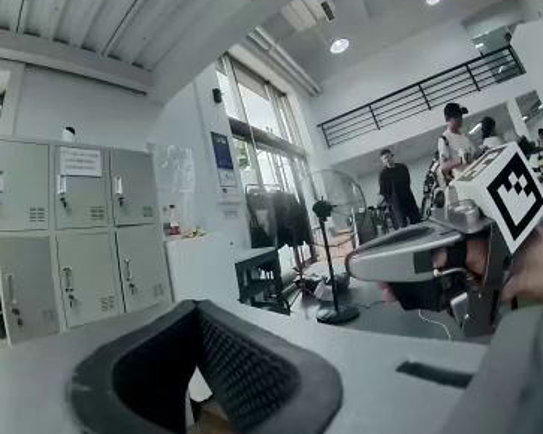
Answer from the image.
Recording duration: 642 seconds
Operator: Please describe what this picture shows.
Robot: The picture shows a bright, high-ceilinged indoor space with grey lockers, a large standing fan, several people, and gripper equipment in the foreground.
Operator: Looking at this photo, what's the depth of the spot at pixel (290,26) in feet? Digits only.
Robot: 14.1
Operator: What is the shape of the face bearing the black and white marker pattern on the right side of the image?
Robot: Square
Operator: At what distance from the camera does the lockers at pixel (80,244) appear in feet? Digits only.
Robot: 2.6
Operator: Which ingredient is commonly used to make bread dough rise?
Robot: Yeast
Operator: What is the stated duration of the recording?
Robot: 642 seconds
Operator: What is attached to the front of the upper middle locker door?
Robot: A white sheet of paper
